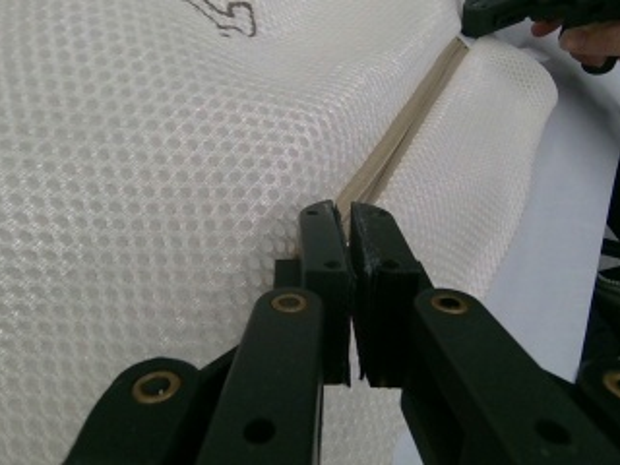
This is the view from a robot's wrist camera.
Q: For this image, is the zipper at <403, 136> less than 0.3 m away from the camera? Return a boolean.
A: true
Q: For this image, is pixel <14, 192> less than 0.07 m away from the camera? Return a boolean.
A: false
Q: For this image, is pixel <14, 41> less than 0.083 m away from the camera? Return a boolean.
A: false
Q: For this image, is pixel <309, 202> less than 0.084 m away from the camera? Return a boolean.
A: false
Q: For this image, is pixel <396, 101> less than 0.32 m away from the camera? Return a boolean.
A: true
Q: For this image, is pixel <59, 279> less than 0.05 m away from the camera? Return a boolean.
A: false
